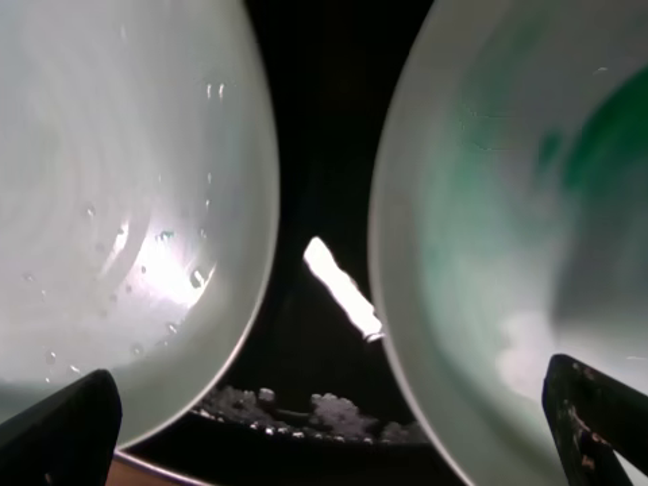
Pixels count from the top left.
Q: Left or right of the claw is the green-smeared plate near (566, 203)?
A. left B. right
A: B
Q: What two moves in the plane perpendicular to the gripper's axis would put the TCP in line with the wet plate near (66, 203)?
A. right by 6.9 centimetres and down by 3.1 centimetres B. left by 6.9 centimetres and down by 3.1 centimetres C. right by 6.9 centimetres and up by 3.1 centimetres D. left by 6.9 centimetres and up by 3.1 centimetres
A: D
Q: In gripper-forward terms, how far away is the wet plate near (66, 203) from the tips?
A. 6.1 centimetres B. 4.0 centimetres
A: B
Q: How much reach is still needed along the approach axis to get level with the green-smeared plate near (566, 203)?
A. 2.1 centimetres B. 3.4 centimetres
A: A
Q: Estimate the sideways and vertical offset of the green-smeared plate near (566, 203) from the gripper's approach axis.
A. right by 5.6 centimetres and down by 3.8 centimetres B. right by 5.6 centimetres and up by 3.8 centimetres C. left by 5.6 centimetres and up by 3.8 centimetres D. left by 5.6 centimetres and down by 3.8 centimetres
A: B
